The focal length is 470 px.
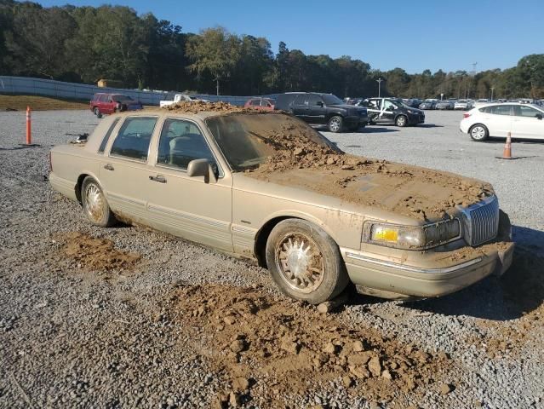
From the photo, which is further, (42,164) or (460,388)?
(42,164)

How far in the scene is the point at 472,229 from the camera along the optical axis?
140 inches

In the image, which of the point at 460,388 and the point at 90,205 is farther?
the point at 90,205

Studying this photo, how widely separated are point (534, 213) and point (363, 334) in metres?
4.51

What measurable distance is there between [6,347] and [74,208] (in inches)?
153

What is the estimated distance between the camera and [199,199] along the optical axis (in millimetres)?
4339

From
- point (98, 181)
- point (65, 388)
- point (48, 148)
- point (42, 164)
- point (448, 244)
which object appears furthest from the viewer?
point (48, 148)

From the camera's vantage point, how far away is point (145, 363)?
2958mm

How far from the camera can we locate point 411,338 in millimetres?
3315

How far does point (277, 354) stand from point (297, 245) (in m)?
0.96

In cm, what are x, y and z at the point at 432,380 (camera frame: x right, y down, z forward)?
(97, 106, 284)

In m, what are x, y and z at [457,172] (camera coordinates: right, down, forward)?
(4.01, -0.69, 10.18)

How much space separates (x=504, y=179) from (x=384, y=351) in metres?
7.56

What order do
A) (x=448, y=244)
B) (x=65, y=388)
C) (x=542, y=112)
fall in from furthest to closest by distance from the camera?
(x=542, y=112)
(x=448, y=244)
(x=65, y=388)

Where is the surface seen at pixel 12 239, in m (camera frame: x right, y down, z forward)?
(-2.92, 0.40, 5.30)

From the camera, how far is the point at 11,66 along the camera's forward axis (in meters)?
68.2

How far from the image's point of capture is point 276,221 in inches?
154

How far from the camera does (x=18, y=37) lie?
69025 mm

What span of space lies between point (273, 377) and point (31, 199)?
5795 millimetres

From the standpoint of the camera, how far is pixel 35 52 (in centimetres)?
7065

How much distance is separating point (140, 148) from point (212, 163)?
46.0 inches

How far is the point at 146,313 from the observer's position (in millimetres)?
3624

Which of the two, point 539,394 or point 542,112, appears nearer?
point 539,394
